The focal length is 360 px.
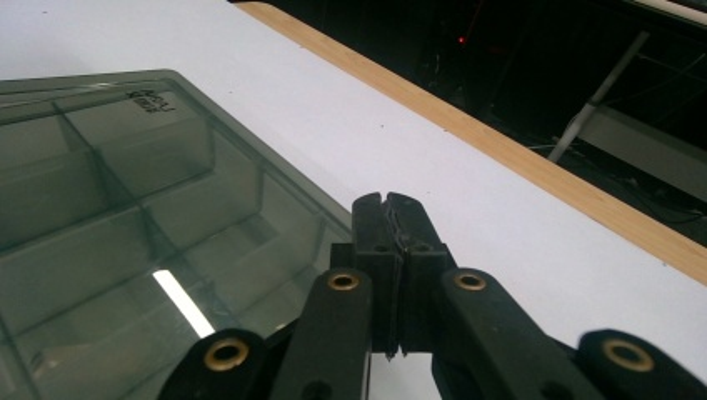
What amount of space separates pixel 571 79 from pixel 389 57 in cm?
77.4

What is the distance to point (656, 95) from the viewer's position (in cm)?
137.6

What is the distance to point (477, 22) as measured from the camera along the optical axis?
68.46 inches

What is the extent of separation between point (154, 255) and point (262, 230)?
0.058 metres

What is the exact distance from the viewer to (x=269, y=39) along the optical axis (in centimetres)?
42.0

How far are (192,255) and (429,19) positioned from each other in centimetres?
140.5

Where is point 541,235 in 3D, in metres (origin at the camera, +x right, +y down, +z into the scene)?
(0.138, 0.026, 0.265)

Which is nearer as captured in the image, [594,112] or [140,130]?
[140,130]

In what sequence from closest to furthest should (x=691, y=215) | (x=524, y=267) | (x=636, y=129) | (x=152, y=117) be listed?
(x=152, y=117) → (x=524, y=267) → (x=636, y=129) → (x=691, y=215)

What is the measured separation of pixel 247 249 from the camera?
0.201 metres

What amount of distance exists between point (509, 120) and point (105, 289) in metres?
1.942

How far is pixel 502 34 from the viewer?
1.705m

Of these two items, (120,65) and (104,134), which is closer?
(104,134)

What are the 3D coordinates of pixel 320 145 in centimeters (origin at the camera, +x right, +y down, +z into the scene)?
(-2.5, -4.3, 28.8)

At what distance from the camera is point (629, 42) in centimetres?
123.2

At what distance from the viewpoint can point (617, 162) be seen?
1705mm

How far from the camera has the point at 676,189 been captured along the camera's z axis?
161.3 cm

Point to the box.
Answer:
(125, 192)
